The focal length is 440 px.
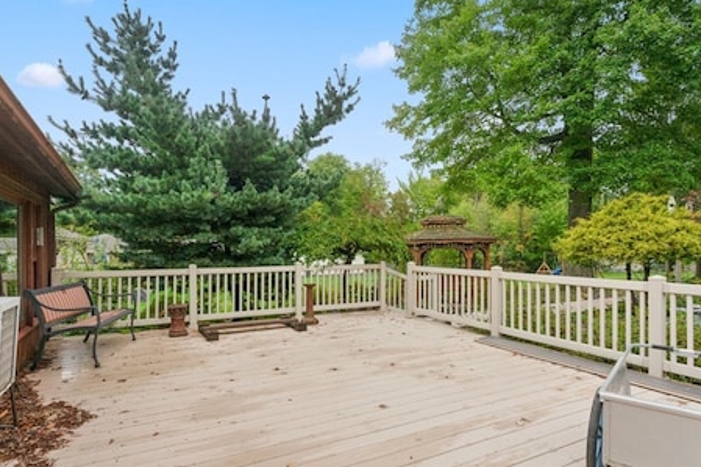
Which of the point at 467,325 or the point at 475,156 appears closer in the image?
the point at 467,325

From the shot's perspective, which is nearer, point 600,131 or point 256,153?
point 256,153

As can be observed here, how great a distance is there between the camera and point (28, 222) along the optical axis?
530 cm

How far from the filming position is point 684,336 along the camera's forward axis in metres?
4.68

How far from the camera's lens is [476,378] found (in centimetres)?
403

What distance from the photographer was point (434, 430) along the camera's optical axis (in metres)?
2.89

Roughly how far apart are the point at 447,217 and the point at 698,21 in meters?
5.41

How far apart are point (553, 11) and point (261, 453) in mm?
10375

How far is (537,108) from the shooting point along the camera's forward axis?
8.84 metres

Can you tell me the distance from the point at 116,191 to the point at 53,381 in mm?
4182

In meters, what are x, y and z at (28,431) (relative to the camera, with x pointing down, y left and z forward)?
(1.33, 2.16, 2.81)

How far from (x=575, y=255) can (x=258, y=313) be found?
493 centimetres

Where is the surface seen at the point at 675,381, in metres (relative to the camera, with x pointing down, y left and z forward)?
(1.33, -2.88, 3.92)

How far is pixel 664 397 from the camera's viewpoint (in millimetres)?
3553

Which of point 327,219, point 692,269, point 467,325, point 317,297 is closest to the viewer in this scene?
point 467,325

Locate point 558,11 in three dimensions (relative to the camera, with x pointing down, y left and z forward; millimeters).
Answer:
(-4602, -4305, 9396)

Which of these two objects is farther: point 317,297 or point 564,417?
point 317,297

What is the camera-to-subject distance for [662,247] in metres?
5.92

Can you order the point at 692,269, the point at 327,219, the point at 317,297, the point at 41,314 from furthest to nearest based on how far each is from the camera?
1. the point at 692,269
2. the point at 327,219
3. the point at 317,297
4. the point at 41,314

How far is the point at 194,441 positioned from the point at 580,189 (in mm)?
8915

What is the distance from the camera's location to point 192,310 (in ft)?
21.2

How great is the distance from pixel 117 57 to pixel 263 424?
8.24 metres

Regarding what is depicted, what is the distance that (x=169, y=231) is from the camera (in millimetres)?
7479
